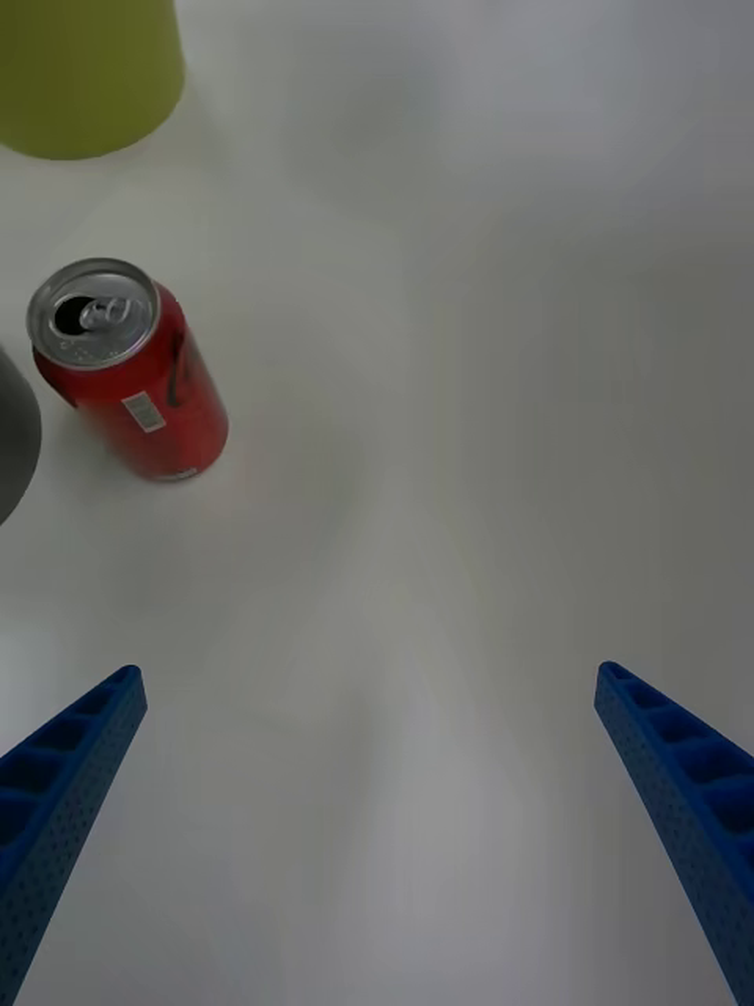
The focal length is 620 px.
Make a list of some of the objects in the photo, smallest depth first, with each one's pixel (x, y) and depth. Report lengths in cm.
- red soda can: [117, 345]; 24.9 cm
- gray round object: [96, 313]; 25.4 cm
- yellow-green cup: [79, 79]; 38.6 cm

